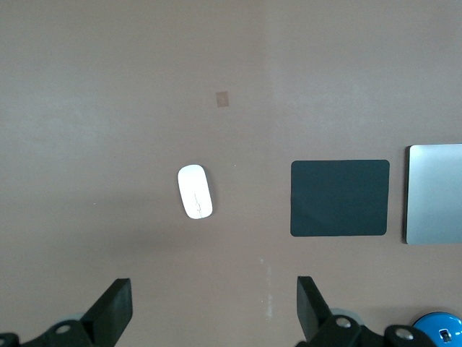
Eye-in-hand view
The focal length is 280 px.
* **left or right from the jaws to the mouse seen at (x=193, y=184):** left
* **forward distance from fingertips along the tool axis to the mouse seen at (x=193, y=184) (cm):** 41.0
